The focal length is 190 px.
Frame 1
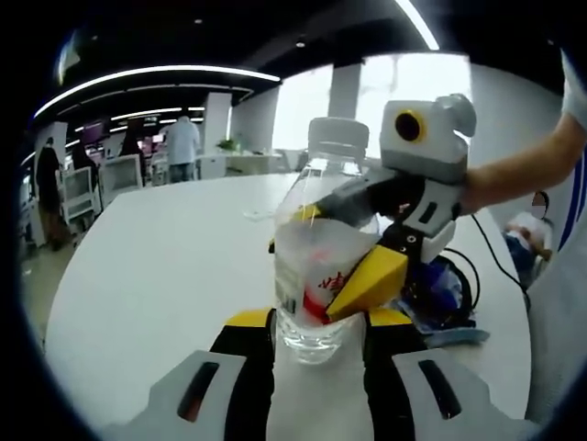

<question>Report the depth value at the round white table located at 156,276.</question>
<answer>0.192m</answer>
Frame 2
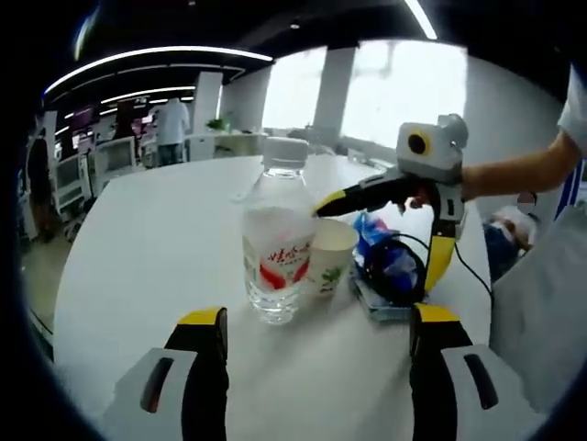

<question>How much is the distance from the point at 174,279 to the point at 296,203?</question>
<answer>0.203m</answer>
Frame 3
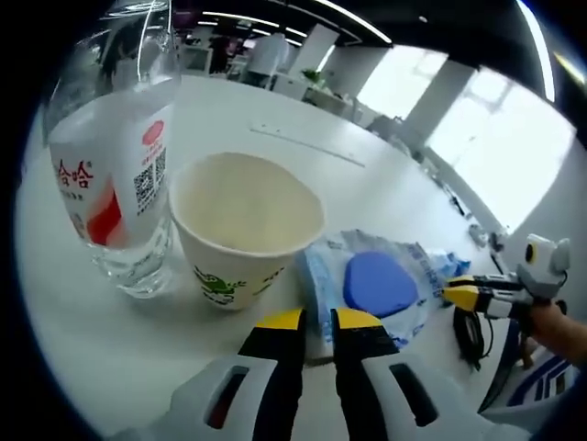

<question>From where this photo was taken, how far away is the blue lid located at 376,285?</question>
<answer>0.175m</answer>
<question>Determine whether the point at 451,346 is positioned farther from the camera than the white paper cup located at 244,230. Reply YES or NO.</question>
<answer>YES</answer>
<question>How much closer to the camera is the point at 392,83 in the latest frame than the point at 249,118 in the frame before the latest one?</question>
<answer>1.529m</answer>
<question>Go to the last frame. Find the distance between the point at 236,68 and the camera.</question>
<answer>2.099m</answer>
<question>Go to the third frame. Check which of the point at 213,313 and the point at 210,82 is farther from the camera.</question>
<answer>the point at 210,82</answer>
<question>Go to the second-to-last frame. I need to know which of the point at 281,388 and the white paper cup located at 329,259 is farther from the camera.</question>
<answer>the white paper cup located at 329,259</answer>
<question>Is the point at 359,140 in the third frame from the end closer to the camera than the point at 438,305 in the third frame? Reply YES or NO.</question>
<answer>YES</answer>
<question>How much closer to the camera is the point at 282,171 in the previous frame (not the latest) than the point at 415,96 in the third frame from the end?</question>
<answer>1.803m</answer>
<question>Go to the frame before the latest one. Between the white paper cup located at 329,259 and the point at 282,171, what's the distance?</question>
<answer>0.101m</answer>
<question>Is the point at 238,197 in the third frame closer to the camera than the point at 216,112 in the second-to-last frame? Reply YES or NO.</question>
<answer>YES</answer>
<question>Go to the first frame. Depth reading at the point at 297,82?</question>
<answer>3.336m</answer>
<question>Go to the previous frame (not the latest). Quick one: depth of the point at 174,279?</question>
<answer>0.201m</answer>
